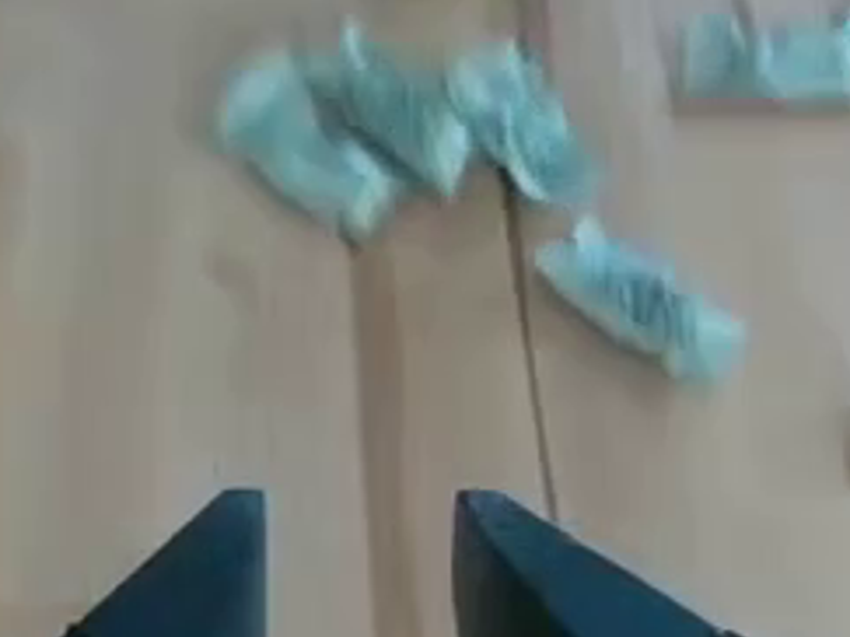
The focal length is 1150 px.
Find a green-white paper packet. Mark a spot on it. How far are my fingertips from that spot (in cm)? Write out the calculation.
Where the fingertips would meet: at (385, 554), depth ~ 10.9 cm
Green-white paper packet: at (620, 288), depth ~ 29.5 cm
Forward = object depth - fingertip depth = 29.5 - 10.9 = 18.6 cm
Right of the fingertips ~ 7.9 cm
Down from the fingertips ~ -3.7 cm
Total distance = sqrt(forward**2 + right**2 + down**2) = sqrt(18.6**2 + 7.9**2 + (-3.7)**2) = 20.5 cm
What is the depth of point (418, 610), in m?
0.261
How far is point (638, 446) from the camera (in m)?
0.283
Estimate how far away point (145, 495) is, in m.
0.267
